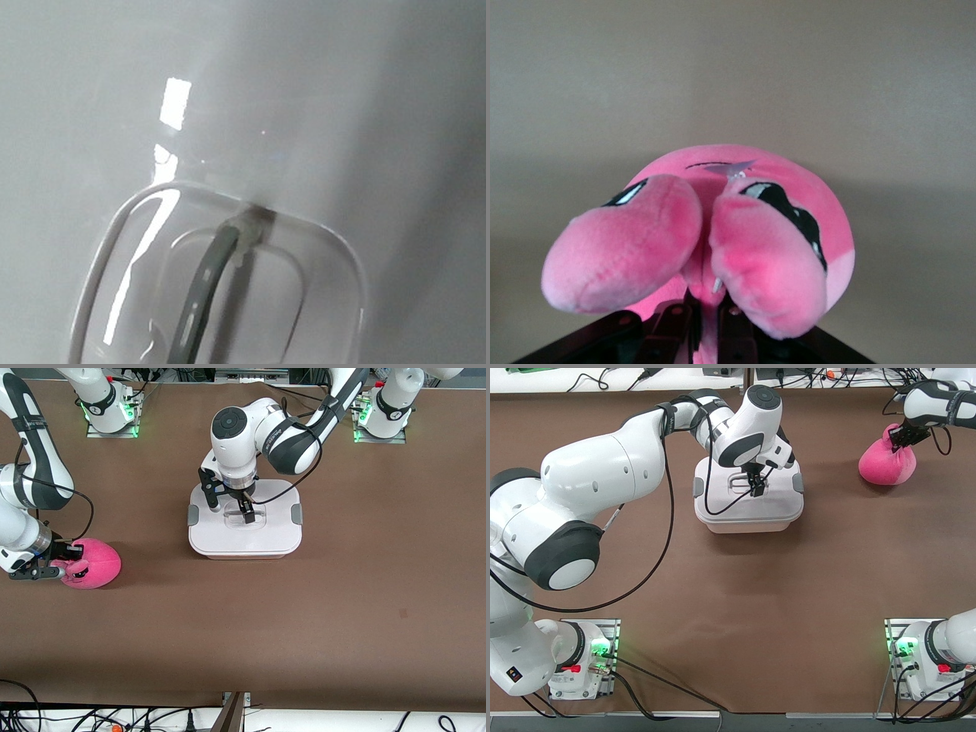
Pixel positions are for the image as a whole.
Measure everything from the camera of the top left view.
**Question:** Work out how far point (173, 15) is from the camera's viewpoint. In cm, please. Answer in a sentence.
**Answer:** The estimated depth of point (173, 15) from the camera is 21.1 cm.

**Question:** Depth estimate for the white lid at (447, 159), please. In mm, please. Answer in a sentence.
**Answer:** In this image, the depth of the white lid at (447, 159) is roughly 204 mm.

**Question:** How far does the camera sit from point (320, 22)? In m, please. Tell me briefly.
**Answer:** The camera sees point (320, 22) at a depth of 0.204 m.

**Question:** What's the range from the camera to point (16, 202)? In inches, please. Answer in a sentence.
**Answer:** Relative to the camera, point (16, 202) sits at a depth of 9.1 in.

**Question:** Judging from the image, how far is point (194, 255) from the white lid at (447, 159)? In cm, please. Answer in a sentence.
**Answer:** In the real scene, point (194, 255) and the white lid at (447, 159) are separated by 11.9 cm, point to point.

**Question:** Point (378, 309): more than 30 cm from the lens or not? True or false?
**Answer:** False

